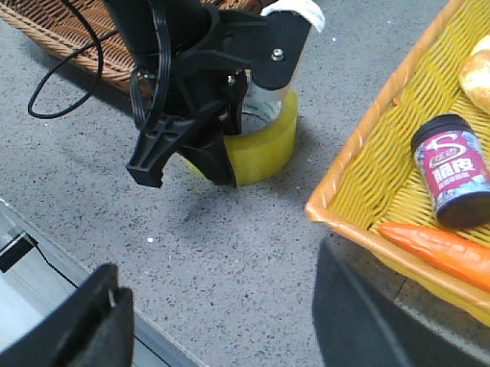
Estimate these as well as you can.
- Which way should the carrot slide to reach the nearer side edge of the photo, right or left?
a) right b) left
- a
- Sliding the yellow wicker basket at column 372, row 185 straight sideways out of the frame, which way is the shorter trip, right or left?
a) left b) right
- b
